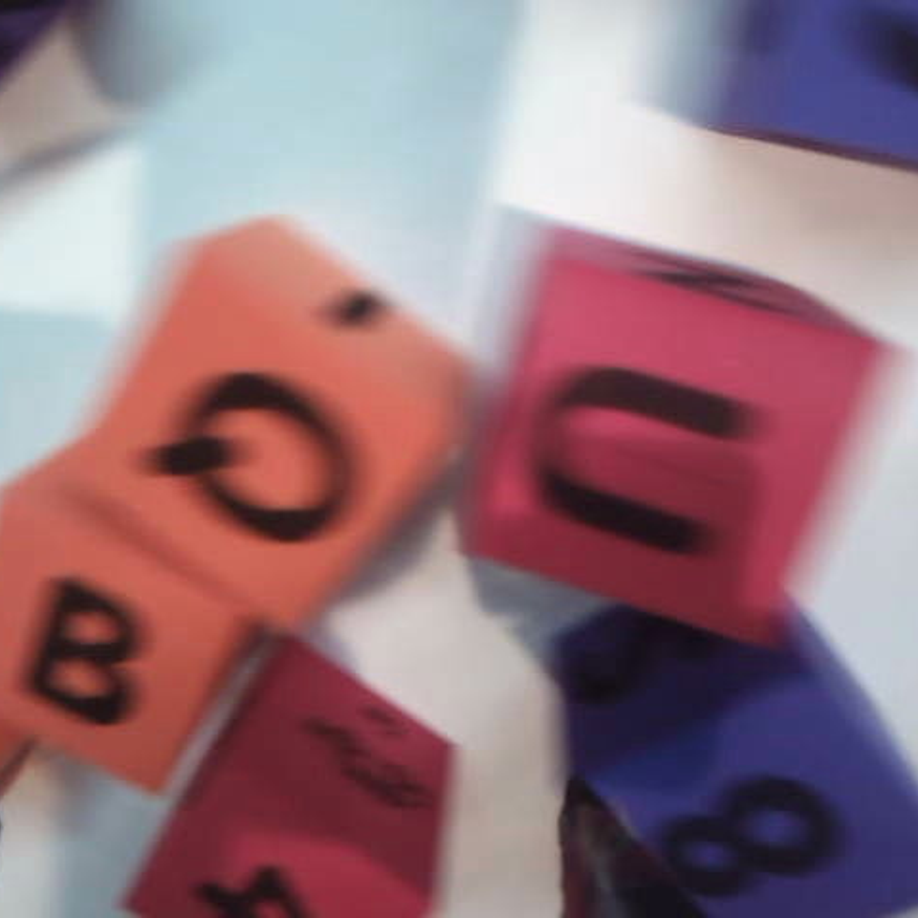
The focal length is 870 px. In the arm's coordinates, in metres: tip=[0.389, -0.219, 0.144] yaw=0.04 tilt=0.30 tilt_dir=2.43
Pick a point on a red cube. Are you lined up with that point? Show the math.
Red cube: at (668, 450)
Where the gripper would land: (422, 492)
Offset right in the picture ≈ 0.044 m
Offset up in the picture ≈ 0.028 m
Picture right, in the arm's axes = (cos(yaw), sin(yaw)) = (cos(0.04), sin(0.04)) = (0.999, 0.040)
Picture up, in the arm's axes = (-sin(yaw), cos(yaw)) = (-0.040, 0.999)
Move = offset right × picture right + offset up × picture up = 0.044 × (0.999, 0.040) + 0.028 × (-0.040, 0.999) = (0.043, 0.030) m
Goal = tip + move = (0.389, -0.219) + (0.043, 0.030) = (0.432, -0.189) m
Length of the move = √(0.043² + 0.030²) = 0.052 m
Lined up (within 0.02 m)? 0.052 ≥ 0.02, so no
